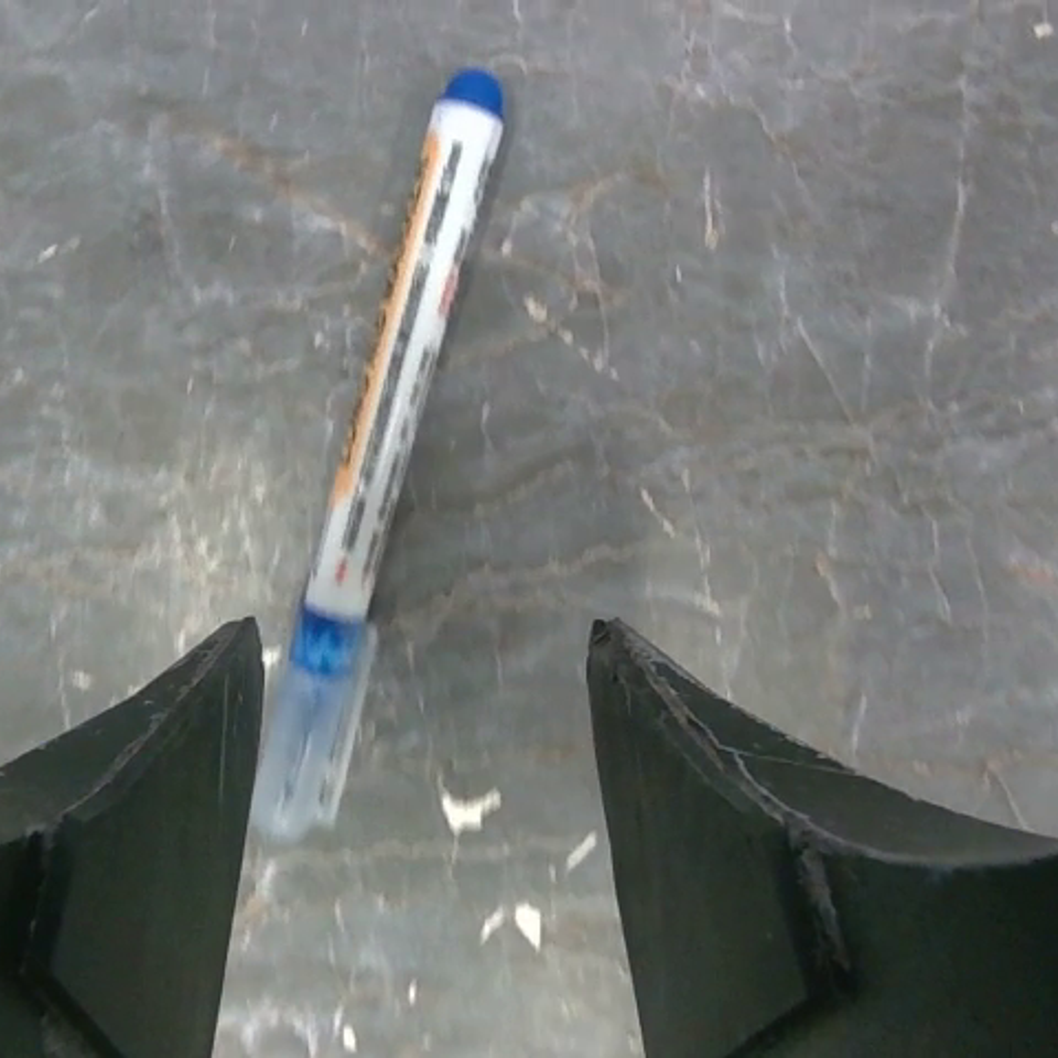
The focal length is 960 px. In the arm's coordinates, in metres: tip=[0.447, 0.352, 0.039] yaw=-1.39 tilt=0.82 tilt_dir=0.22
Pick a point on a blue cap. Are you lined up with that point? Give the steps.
Blue cap: at (477, 87)
Where the gripper would land if lowered straight down: (431, 615)
Offset right in the picture ≈ 0.008 m
Offset up in the picture ≈ 0.088 m
Picture right, in the arm's axes = (cos(yaw), sin(yaw)) = (cos(-1.39), sin(-1.39)) = (0.180, -0.984)
Picture up, in the arm's axes = (-sin(yaw), cos(yaw)) = (0.984, 0.180)
Move = offset right × picture right + offset up × picture up = 0.008 × (0.180, -0.984) + 0.088 × (0.984, 0.180) = (0.088, 0.008) m
Target = tip + move = (0.447, 0.352) + (0.088, 0.008) = (0.535, 0.360) m
Distance to move = √(0.088² + 0.008²) = 0.088 m
Lined up (within 0.02 m)? 0.088 ≥ 0.02, so no
